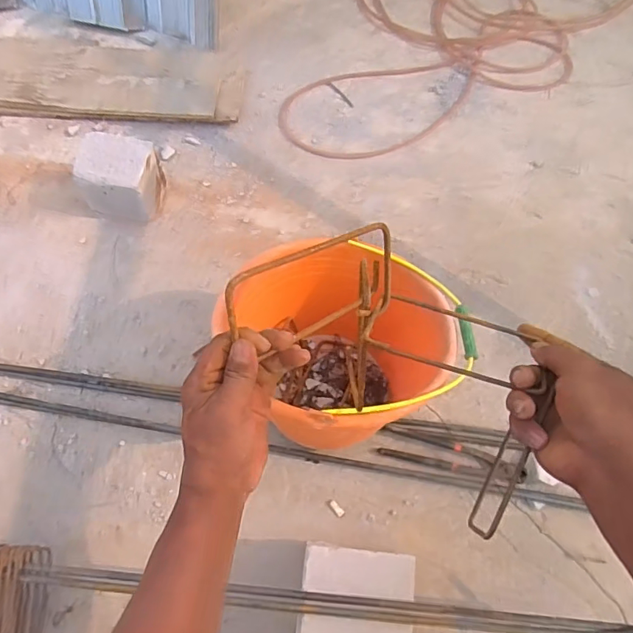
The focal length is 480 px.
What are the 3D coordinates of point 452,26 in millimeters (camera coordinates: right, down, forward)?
(363, -775, 1296)

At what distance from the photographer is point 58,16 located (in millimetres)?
1305

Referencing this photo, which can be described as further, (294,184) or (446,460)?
(294,184)

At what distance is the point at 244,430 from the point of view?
341mm

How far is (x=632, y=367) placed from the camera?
0.829 m

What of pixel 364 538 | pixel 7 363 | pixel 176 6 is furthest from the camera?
pixel 176 6

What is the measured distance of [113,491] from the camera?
759 millimetres

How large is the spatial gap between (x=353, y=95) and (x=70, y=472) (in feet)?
3.328

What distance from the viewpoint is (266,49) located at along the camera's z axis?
1218 mm

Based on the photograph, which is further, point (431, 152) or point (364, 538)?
point (431, 152)

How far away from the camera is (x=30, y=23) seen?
1301mm

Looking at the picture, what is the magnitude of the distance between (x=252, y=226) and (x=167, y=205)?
188 millimetres

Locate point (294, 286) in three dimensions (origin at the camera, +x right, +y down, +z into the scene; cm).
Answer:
(-3.4, -4.6, 75.3)

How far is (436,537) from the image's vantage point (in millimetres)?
740

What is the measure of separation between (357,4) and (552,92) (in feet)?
1.894

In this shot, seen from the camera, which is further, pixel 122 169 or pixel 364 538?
pixel 122 169

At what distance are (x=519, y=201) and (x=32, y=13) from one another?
1374 mm

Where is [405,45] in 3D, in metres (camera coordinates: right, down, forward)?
(0.228, -0.699, 1.249)

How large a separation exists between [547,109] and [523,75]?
14.8cm

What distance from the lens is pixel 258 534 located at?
72.3 cm

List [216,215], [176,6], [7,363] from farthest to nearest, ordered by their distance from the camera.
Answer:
[176,6] > [216,215] > [7,363]

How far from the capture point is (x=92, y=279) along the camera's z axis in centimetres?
93.7

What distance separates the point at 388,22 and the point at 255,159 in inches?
22.92
